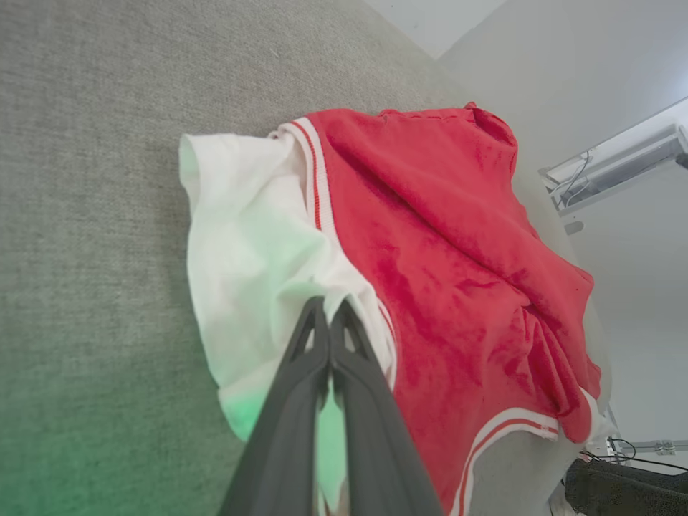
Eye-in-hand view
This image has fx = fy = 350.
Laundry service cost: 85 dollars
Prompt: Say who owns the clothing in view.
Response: Can't tell from the photo.

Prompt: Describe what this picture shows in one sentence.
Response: Dark gripper fingers reach over a crumpled red and white garment with striped trim lying on a grey fabric surface.

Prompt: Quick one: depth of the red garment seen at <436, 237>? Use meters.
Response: around 0.214 meters

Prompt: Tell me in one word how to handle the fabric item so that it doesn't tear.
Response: Gently

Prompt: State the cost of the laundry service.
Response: The laundry service costs 85 dollars.

